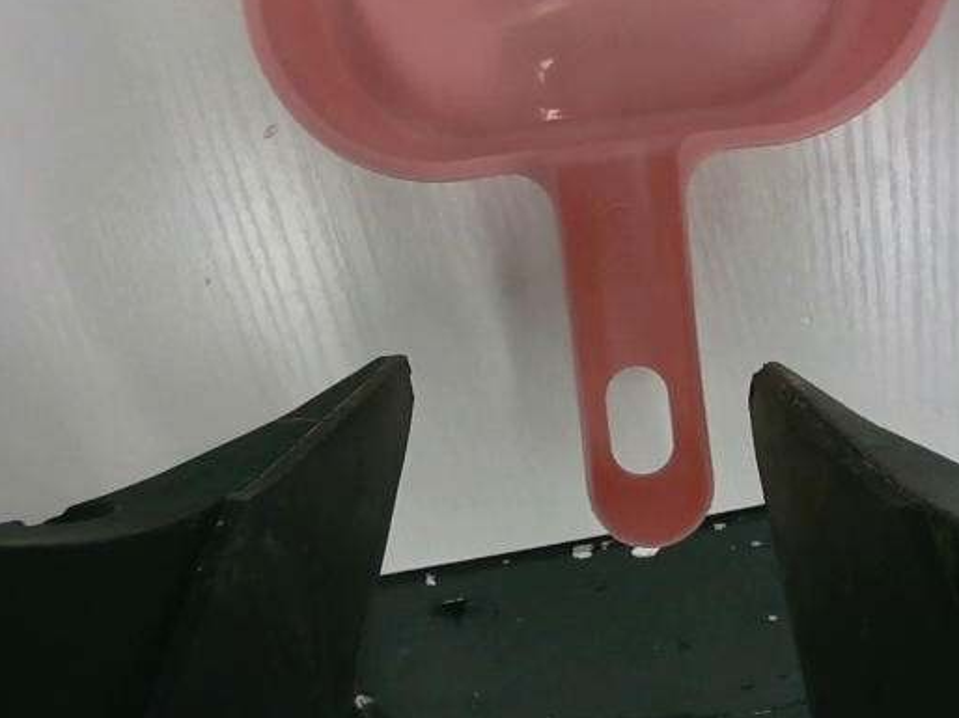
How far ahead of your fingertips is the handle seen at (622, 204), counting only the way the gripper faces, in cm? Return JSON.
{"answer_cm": 2.4}

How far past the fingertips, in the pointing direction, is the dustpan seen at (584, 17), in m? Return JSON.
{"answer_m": 0.073}

